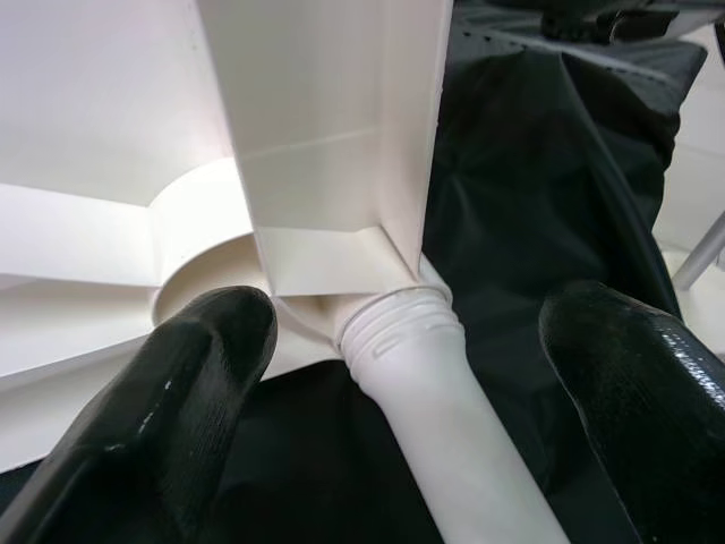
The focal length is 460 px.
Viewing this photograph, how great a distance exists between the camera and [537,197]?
0.27m

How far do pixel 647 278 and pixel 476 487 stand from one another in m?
0.15

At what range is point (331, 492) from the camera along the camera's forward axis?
0.562 ft

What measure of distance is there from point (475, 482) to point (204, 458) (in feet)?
0.38

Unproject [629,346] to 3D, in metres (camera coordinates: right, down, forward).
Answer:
(0.041, 0.012, 0.072)

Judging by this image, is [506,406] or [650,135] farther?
[650,135]

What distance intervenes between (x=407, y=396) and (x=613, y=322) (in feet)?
0.34

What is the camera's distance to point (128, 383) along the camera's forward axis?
0.06 m

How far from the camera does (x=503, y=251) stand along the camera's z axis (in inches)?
9.94

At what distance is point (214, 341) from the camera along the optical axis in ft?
0.24

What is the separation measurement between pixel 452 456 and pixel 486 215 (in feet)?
0.49

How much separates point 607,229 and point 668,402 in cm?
20.7

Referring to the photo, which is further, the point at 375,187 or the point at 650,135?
the point at 650,135

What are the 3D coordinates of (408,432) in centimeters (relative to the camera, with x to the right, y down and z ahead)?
(1.5, 5.9, 16.9)

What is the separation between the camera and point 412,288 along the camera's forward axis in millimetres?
179

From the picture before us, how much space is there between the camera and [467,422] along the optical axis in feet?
0.54

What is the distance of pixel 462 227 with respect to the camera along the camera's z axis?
265 mm

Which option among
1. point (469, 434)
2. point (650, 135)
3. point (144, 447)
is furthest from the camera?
point (650, 135)

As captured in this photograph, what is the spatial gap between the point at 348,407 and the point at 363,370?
21mm

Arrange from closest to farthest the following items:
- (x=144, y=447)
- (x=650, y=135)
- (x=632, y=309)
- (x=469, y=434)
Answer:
(x=144, y=447) → (x=632, y=309) → (x=469, y=434) → (x=650, y=135)

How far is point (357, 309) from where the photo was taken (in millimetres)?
180

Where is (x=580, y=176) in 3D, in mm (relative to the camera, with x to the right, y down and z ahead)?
(122, -54, 262)
